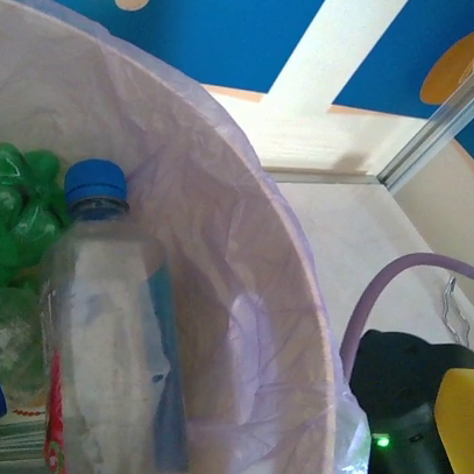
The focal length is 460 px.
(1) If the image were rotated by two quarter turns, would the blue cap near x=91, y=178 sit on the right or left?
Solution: Right
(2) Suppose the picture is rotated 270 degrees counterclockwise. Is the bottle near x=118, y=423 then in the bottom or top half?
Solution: Top
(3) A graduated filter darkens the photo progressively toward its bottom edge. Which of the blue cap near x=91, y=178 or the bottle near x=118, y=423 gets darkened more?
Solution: The bottle
